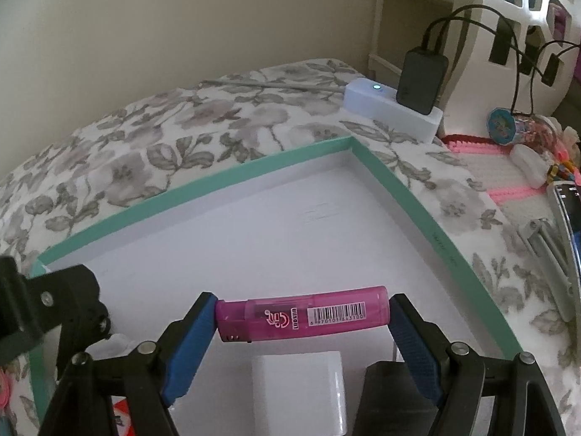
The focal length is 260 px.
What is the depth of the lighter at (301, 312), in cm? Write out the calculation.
True span ≈ 1.9 cm
Opposite edges: (300, 295), (304, 337)
Span in pixels = √((304 − 300)² + (337 − 295)²) = 42 px
Depth = focal length × true span / span in pixels = 260 × 1.9 / 42 = 11.8 cm
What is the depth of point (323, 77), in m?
0.345
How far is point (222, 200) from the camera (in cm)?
18.7
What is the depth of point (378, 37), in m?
0.396
